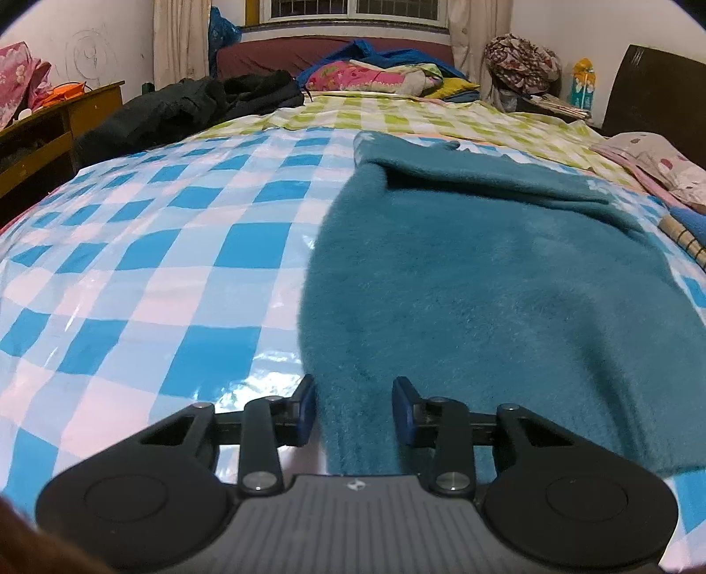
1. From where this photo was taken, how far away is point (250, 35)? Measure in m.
1.580 meters
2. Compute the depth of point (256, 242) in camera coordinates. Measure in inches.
10.1 inches
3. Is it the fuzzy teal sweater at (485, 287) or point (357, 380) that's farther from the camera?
the fuzzy teal sweater at (485, 287)
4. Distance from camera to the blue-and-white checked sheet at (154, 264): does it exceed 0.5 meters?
no
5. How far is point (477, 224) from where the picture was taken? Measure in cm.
28.3 centimeters
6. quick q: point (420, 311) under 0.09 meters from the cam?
no
